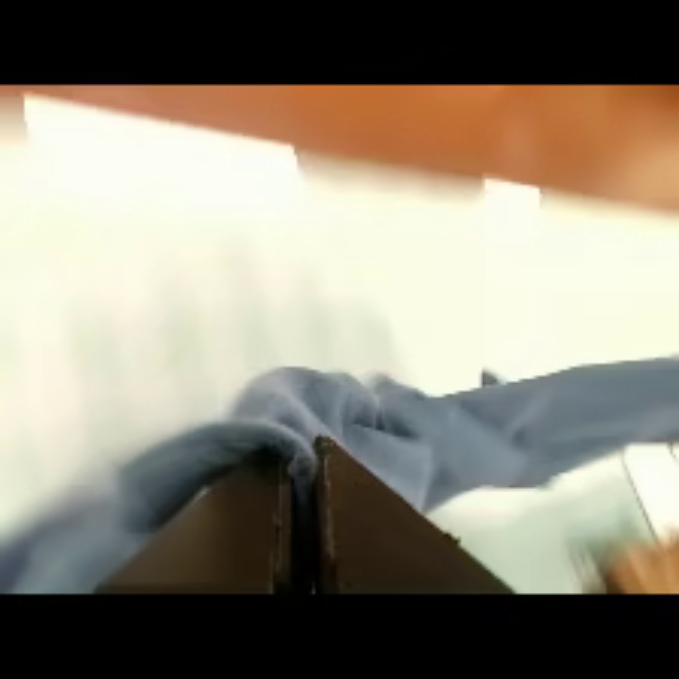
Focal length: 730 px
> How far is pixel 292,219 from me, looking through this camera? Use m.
The camera is 0.726 m from pixel 292,219.
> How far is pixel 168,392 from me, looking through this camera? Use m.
The camera is 0.590 m from pixel 168,392.
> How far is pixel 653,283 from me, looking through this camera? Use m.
The camera is 1.172 m from pixel 653,283.
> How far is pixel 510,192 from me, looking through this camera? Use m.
The camera is 0.976 m from pixel 510,192.
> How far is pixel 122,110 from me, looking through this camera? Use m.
The camera is 0.635 m from pixel 122,110.
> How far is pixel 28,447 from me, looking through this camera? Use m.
The camera is 0.511 m from pixel 28,447.
